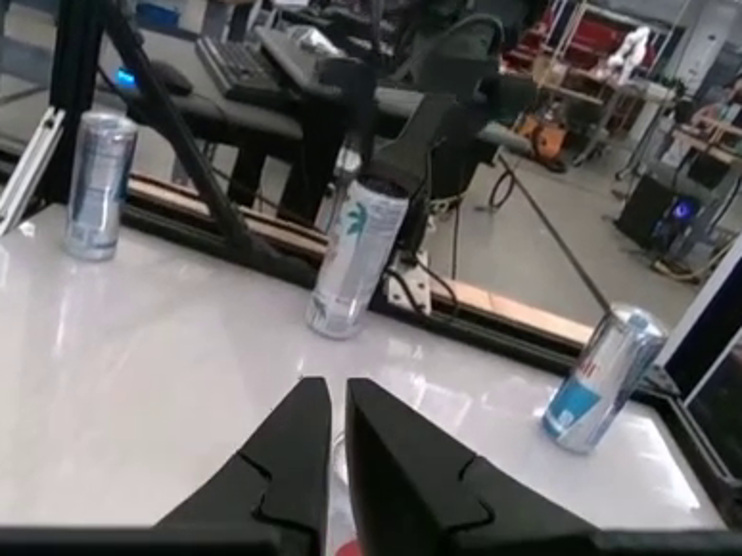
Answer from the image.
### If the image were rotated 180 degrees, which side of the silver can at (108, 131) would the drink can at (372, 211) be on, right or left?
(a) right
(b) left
b

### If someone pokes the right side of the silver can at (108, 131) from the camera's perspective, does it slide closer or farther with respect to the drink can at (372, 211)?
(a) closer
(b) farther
b

